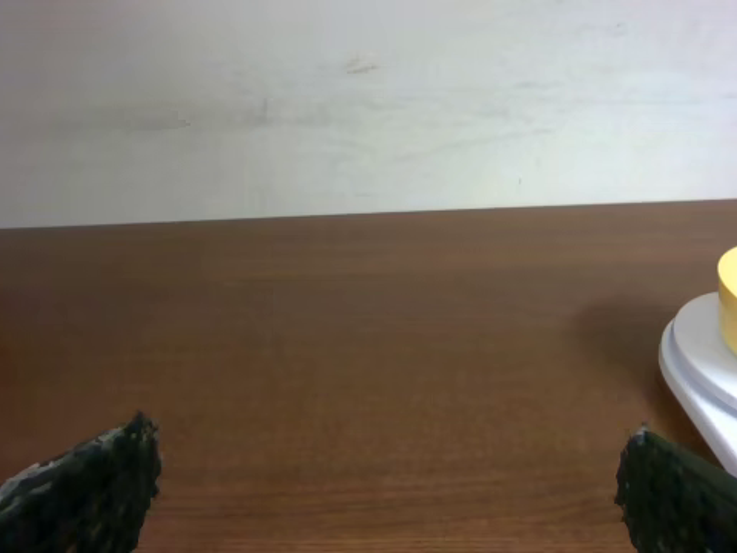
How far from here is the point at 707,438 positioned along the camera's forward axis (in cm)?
27.3

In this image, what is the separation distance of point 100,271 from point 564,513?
0.496m

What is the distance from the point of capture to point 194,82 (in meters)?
0.557

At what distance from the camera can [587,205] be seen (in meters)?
0.598

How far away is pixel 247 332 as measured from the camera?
16.71 inches

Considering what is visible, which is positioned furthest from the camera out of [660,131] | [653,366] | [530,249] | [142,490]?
[660,131]

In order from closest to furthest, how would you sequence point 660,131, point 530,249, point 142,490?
point 142,490 → point 530,249 → point 660,131

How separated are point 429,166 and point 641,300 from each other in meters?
0.281

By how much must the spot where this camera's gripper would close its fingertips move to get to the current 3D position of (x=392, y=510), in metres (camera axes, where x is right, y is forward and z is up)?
(0.009, 0.174, -0.093)

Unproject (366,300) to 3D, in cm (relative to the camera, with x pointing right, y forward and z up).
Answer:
(-0.2, 45.3, -2.1)

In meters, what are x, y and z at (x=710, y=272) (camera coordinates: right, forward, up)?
(0.319, 0.446, 0.004)

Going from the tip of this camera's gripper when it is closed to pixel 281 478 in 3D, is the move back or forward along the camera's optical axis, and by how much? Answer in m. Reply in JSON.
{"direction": "forward", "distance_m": 0.198}

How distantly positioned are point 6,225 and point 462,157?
58.0cm

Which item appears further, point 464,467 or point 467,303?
point 467,303

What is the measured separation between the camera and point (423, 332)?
405 millimetres

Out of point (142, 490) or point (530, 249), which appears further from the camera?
point (530, 249)

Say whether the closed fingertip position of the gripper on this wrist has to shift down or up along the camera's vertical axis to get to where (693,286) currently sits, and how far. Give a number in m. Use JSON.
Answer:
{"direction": "up", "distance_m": 0.025}

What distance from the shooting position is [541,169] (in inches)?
22.97

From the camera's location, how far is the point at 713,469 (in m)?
0.073

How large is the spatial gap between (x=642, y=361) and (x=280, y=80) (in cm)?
45.2

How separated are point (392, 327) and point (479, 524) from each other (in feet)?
0.600

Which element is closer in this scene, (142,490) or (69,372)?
(142,490)

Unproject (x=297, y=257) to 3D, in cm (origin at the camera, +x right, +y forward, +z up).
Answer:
(-7.5, 53.5, 2.0)

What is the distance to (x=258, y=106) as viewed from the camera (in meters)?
0.566

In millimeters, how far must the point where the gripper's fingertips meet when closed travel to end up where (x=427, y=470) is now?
212

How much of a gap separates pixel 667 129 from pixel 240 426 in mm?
549

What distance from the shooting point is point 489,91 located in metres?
0.544
